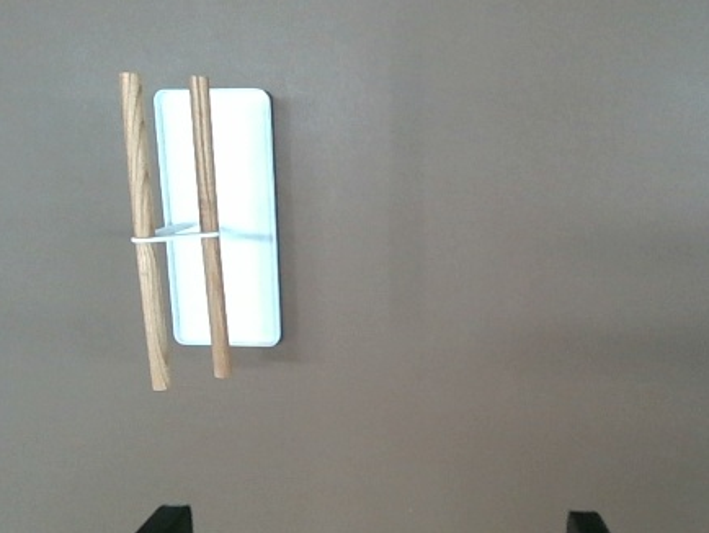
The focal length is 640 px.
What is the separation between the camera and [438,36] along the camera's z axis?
0.564 meters

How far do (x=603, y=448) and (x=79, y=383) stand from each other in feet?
1.767

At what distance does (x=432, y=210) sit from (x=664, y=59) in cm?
24.1

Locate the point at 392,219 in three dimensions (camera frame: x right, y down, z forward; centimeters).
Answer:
(3.7, -4.3, 59.7)

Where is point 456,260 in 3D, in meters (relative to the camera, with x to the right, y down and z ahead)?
(0.097, -0.005, 0.593)

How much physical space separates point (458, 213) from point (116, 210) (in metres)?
0.327

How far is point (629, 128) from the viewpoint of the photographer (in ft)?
1.806

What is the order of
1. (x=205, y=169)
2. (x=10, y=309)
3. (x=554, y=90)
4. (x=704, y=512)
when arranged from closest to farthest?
(x=205, y=169), (x=554, y=90), (x=704, y=512), (x=10, y=309)

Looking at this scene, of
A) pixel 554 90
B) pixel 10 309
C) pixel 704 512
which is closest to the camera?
pixel 554 90

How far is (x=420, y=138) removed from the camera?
58.1 cm

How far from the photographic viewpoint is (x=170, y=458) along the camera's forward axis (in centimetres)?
67.3

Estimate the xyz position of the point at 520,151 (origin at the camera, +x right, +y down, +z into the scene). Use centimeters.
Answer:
(15.1, -10.4, 56.9)

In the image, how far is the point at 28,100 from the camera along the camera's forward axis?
63.2 centimetres

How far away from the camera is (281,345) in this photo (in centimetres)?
63.4

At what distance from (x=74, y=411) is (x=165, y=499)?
0.132 m

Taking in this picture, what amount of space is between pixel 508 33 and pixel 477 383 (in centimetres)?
32.3

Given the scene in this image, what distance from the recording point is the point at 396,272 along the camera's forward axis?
60.4 centimetres

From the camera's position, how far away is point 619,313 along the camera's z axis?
0.577 meters

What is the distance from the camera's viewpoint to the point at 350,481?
0.647 meters

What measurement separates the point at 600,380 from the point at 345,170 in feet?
1.036

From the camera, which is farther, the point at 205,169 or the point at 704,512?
the point at 704,512

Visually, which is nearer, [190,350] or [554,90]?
[554,90]

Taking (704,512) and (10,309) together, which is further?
(10,309)
